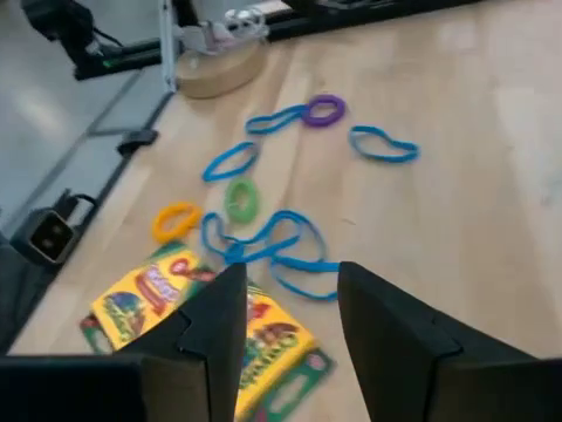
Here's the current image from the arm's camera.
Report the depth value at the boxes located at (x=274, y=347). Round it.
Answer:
26 cm.
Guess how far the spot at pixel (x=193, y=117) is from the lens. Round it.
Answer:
52 cm.
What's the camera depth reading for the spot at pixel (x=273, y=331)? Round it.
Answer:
27 cm.
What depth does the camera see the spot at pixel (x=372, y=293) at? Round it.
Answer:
8 cm.
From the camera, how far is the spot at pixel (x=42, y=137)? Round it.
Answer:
272 cm.
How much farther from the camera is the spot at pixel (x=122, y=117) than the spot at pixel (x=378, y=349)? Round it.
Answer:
249 cm.
